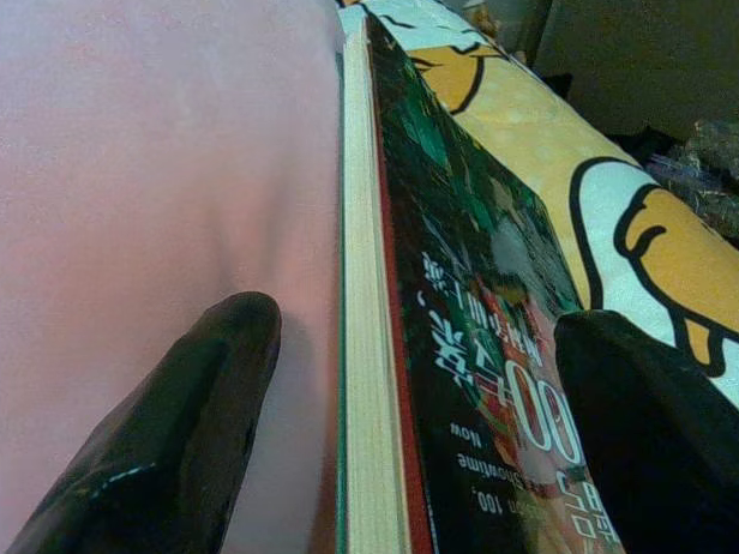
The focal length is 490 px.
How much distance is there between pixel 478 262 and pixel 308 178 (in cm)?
5.4

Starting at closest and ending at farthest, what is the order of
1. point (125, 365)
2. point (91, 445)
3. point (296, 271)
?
point (91, 445), point (125, 365), point (296, 271)

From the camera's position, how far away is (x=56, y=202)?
0.10 m

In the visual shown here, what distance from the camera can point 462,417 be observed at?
93 millimetres

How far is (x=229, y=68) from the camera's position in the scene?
5.51 inches

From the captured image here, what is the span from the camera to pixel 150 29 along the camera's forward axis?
12.7 cm

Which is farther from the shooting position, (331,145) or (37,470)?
(331,145)

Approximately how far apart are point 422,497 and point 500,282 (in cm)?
9.1

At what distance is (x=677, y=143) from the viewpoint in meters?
0.86

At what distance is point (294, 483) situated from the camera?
9.8 cm

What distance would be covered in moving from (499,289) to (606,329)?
63 mm

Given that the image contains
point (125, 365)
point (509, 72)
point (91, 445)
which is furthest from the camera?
point (509, 72)

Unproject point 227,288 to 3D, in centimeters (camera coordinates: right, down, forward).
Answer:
(-3.1, 0.3, 10.7)

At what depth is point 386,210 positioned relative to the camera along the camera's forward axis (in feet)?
0.37

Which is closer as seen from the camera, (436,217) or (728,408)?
(728,408)

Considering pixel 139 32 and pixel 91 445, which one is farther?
pixel 139 32

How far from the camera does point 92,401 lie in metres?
0.09

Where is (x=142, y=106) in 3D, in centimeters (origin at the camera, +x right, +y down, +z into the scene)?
(-5.3, -4.0, 11.5)

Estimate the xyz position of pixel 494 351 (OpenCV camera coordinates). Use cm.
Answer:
(3.1, 1.9, 12.2)

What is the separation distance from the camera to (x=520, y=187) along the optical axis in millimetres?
225

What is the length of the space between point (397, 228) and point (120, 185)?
0.198 feet

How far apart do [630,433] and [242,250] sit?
3.41 inches

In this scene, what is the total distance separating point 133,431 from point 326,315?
62 mm
